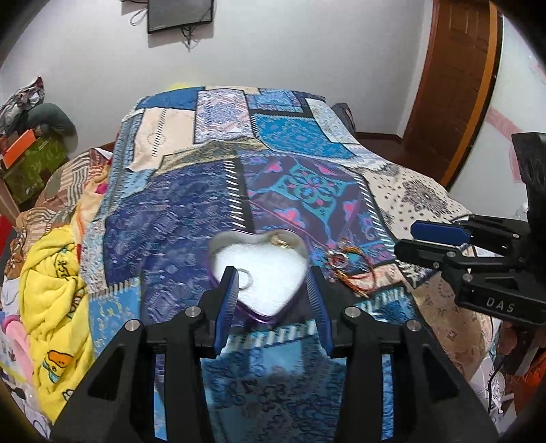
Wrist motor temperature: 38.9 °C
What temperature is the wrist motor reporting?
The wrist motor is reporting 38.9 °C.
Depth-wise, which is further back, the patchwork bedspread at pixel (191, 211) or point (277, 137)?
point (277, 137)
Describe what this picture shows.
Black gripper fingers reach over a bed with a colourful patchwork cover, where a white, two-part open container sits beside some bracelet-like items, with a yellow cloth on the left and a wooden door frame in the background.
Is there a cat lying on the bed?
No, there isn't.
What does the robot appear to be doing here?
It seems to be handling or sorting small pieces of jewellery on a bed.
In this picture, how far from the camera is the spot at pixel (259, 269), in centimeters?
19.4 cm
